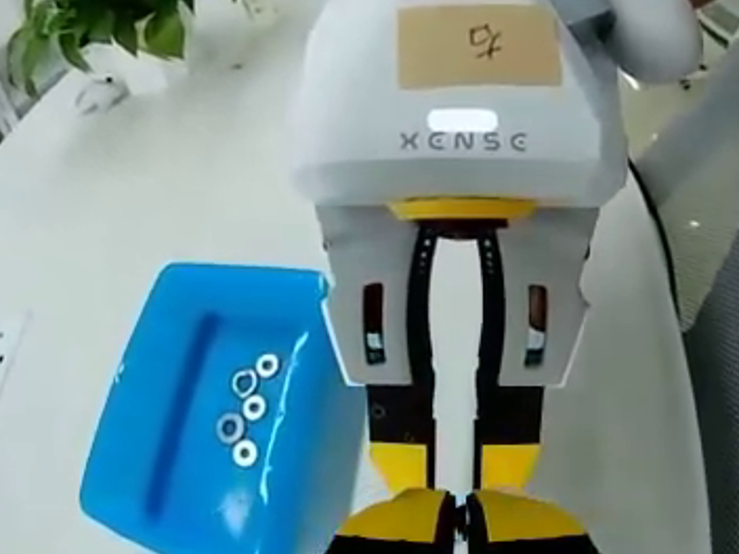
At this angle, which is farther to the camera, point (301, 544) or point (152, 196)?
point (152, 196)

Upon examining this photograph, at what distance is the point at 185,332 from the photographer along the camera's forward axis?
287mm

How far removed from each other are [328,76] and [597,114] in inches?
1.77

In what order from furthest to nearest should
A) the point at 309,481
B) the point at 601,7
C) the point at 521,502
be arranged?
the point at 309,481 → the point at 521,502 → the point at 601,7

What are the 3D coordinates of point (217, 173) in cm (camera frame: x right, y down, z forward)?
(-15.5, -10.2, 41.9)

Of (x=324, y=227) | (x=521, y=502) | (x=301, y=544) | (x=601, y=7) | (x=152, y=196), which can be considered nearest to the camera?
(x=601, y=7)

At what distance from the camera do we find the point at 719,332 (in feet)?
0.816

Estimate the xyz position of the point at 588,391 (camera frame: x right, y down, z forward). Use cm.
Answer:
(12.5, 6.7, 22.8)

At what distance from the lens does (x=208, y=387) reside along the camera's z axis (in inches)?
10.79

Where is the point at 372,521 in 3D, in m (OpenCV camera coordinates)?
(-0.001, 0.056, 0.091)

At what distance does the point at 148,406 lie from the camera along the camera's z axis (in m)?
0.248

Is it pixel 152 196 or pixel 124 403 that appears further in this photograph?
pixel 152 196

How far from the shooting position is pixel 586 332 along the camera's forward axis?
0.251 m

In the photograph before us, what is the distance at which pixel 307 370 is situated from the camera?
243mm

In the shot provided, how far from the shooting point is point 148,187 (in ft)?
1.418

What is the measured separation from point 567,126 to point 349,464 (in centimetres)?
21.7

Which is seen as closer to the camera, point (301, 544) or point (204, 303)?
point (301, 544)

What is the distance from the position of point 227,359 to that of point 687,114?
15.48 inches

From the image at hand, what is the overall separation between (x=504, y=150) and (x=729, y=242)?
12.19 inches

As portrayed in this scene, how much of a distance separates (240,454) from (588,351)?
22.0 centimetres

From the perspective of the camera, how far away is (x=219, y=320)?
30.0 centimetres

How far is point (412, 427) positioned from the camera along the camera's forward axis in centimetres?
15.0

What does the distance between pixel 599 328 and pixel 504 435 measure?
14.5cm
